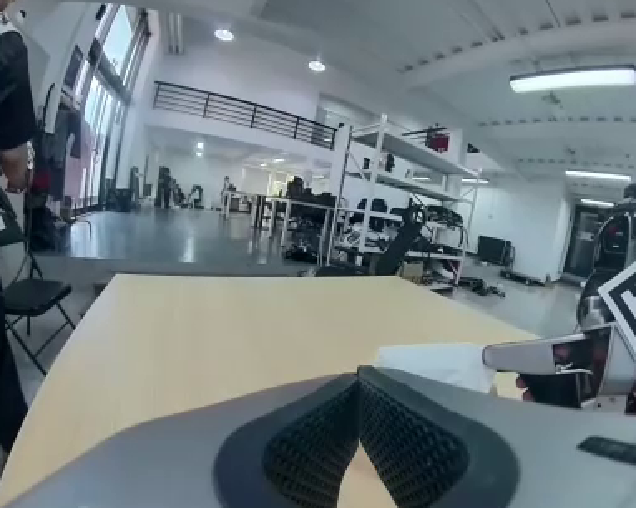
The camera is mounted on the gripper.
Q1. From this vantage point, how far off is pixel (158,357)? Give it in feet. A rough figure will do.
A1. Close to 1 ft.

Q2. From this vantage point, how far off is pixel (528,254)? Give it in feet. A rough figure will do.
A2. Close to 15 ft.

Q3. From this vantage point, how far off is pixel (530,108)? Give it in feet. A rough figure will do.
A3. Close to 8 ft.

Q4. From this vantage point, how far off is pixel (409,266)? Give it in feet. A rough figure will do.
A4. Close to 9 ft.

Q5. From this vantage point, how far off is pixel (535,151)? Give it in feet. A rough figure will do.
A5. Close to 12 ft.

